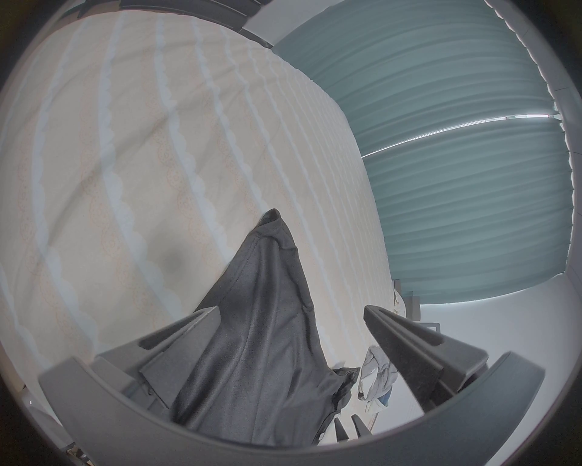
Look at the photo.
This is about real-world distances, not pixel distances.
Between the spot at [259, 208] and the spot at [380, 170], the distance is 138.8 cm.
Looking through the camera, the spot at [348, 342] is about 36.7 cm away.
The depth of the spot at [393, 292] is 113.9 cm.
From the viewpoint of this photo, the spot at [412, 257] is 130.6 cm away.
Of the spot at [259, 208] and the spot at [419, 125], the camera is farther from the spot at [419, 125].
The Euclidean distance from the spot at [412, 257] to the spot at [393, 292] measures 45.4 cm.
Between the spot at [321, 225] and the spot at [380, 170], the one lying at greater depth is the spot at [380, 170].
